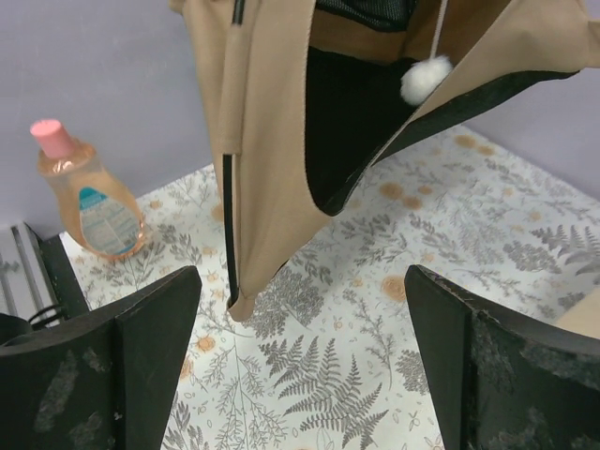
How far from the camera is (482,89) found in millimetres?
294

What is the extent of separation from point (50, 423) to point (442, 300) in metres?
0.10

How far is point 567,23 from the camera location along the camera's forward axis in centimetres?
27.6

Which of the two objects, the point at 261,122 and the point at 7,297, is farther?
the point at 7,297

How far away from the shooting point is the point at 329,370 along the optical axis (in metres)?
0.41

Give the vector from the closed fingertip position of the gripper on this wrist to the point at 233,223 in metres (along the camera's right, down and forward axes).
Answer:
(-0.045, -0.023, 0.095)

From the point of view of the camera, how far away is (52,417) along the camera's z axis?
0.213 feet

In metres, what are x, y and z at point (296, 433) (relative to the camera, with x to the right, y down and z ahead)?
(-0.007, 0.209, 0.373)

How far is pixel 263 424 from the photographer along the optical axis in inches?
14.89

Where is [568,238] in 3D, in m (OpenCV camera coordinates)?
(0.384, 0.014, 0.526)

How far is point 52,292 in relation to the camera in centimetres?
49.2

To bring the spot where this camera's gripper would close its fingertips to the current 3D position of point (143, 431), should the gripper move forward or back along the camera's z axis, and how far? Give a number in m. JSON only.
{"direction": "back", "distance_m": 0.050}

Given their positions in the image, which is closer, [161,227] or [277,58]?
[277,58]

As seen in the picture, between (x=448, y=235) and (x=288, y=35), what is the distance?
1.363ft

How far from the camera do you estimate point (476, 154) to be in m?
0.65

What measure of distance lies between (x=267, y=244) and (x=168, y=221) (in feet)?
1.21

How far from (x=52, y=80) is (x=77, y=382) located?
0.55 m

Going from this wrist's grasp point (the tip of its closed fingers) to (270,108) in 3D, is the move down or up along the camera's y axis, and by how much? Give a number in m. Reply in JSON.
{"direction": "up", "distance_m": 0.090}

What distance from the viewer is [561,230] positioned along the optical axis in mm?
537

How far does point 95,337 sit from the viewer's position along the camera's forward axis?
78 millimetres

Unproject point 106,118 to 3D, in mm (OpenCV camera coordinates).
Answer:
(-297, -166, 548)

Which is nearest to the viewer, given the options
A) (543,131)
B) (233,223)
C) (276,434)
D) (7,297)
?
(233,223)

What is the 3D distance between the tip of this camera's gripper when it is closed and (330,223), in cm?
40.8

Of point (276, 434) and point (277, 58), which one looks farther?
point (276, 434)

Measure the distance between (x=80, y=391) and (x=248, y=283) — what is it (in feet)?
0.63

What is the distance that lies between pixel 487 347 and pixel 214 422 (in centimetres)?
37.1

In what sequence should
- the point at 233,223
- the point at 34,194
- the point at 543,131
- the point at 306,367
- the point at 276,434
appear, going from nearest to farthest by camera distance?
the point at 233,223 < the point at 276,434 < the point at 306,367 < the point at 34,194 < the point at 543,131
